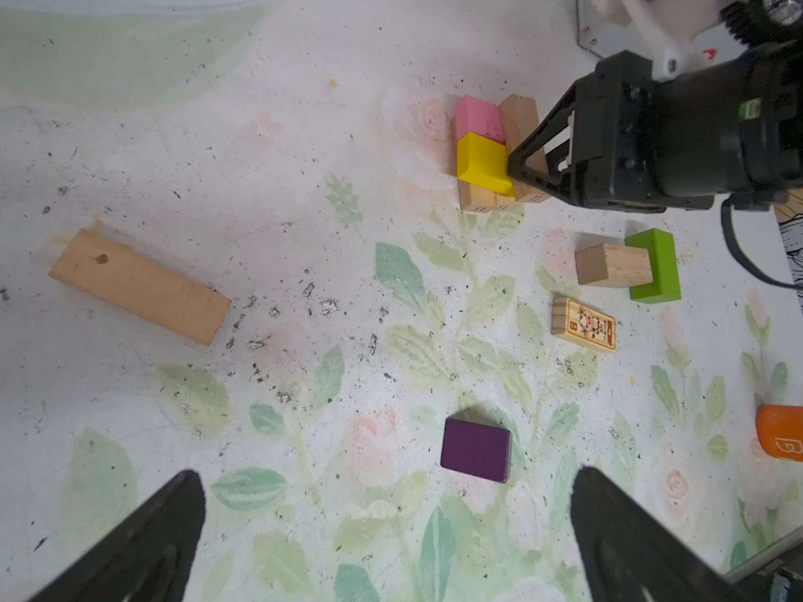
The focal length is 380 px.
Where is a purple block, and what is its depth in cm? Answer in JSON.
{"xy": [477, 448], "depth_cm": 24.5}
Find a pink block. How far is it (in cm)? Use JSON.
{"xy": [477, 115], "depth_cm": 28.6}
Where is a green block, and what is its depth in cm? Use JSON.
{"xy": [660, 291], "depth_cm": 34.2}
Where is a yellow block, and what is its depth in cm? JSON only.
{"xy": [480, 155], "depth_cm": 27.9}
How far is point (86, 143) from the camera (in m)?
0.201
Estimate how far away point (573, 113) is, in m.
0.203
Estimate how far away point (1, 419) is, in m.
0.167
